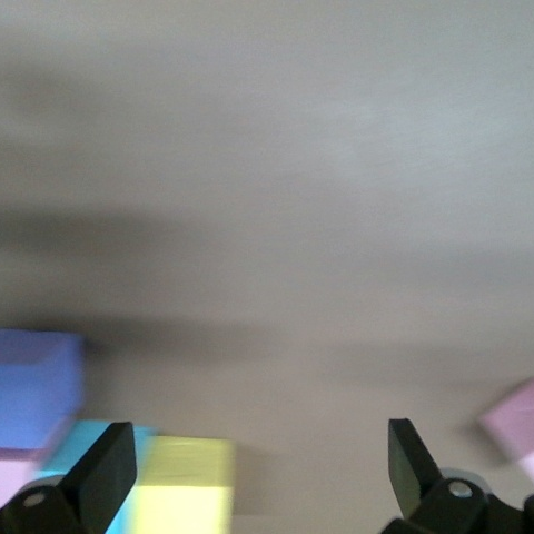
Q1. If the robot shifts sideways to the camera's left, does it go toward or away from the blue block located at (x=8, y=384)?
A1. Toward

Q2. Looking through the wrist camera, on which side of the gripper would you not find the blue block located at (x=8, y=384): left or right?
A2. Right

